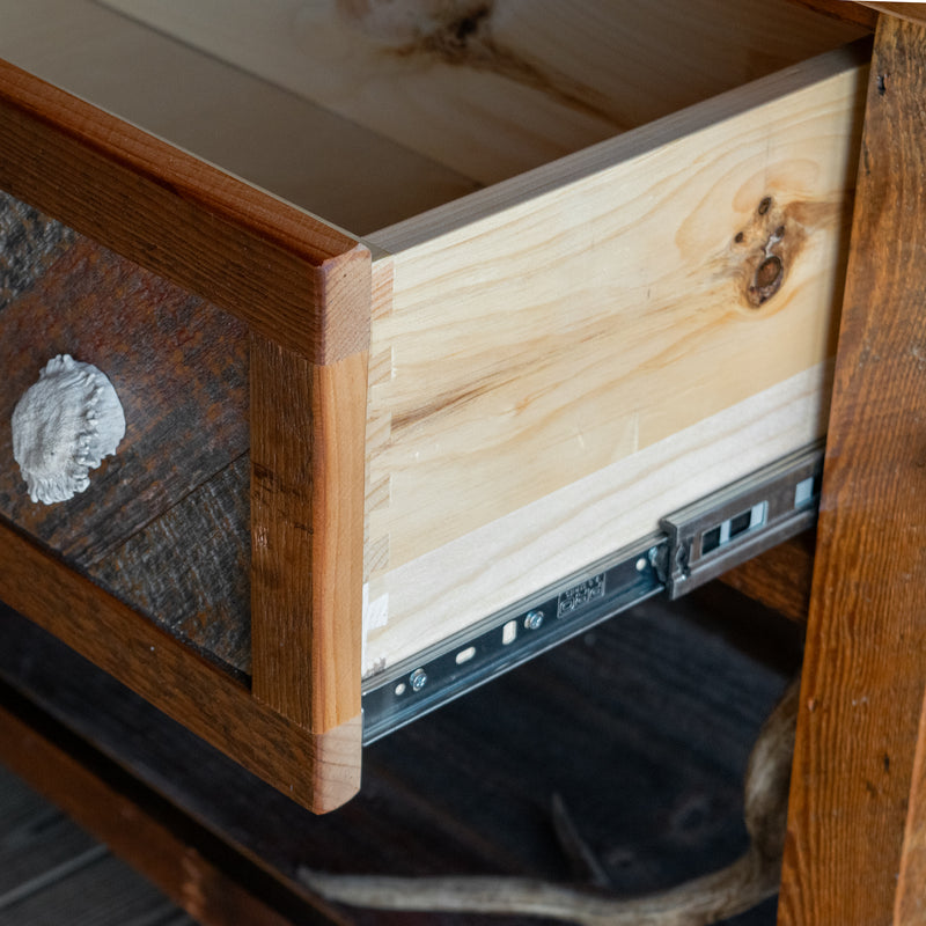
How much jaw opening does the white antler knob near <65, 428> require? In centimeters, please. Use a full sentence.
The white antler knob near <65, 428> has a width of 5.3 cm.
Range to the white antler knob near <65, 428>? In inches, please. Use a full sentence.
In camera coordinates, the white antler knob near <65, 428> has a depth of 44.5 in.
